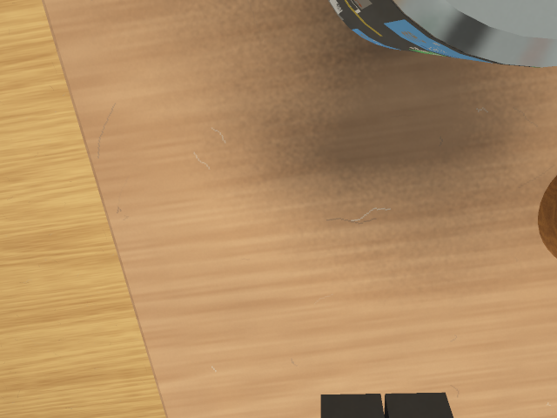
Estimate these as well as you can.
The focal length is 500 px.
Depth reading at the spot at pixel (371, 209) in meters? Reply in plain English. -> Roughly 0.205 m.
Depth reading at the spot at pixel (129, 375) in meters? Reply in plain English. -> Roughly 1.186 m.
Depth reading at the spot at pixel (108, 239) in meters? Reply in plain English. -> Roughly 1.074 m.
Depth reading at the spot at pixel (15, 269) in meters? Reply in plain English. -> Roughly 1.112 m.
